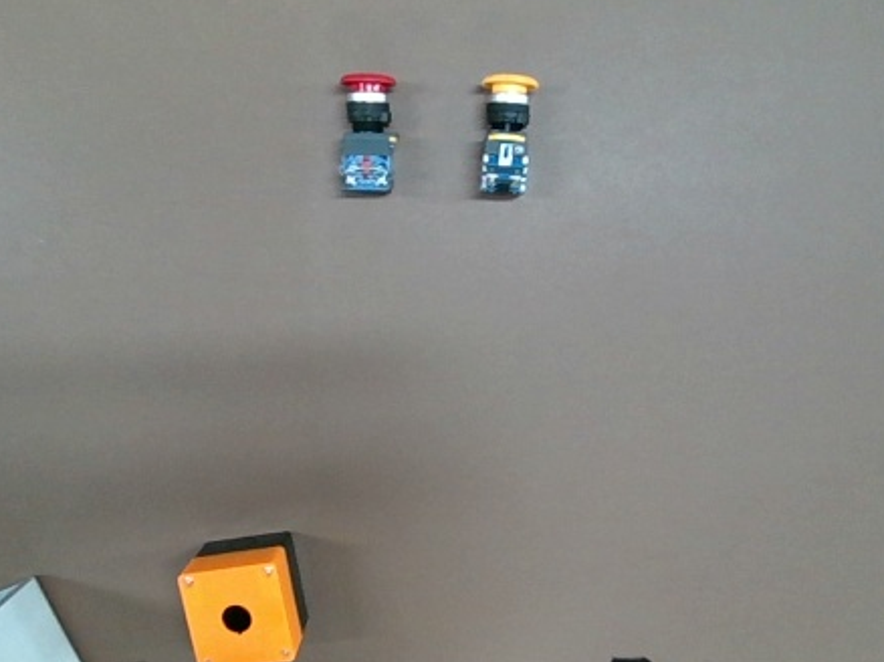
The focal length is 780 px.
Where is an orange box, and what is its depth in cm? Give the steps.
Location: (241, 588)
Edge pixels: (186, 612), (302, 594)
Size in the image = √((302 − 186)² + (612 − 594)²) = 117 px
True size ≈ 8.4 cm
Depth = focal length × true size ÷ size in the image = 780 × 8.4 ÷ 117 = 56.0 cm
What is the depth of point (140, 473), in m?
0.605
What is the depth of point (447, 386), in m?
0.587
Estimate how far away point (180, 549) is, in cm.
61.6
